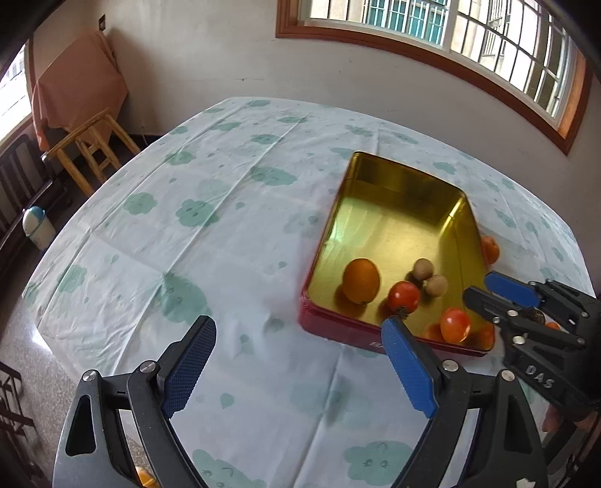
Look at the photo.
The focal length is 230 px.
Question: How far apart are the spot at (490, 305) and the spot at (312, 445) in real space, point to point?
[1] 105 mm
[2] 164 mm
Answer: 2

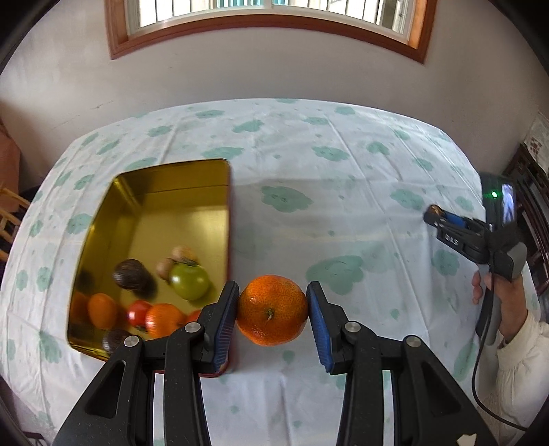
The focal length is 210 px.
Question: How far apart are the spot at (189, 187) and the spot at (122, 276) in real space, point to point?
[1] 156 mm
[2] 282 mm
Answer: 1

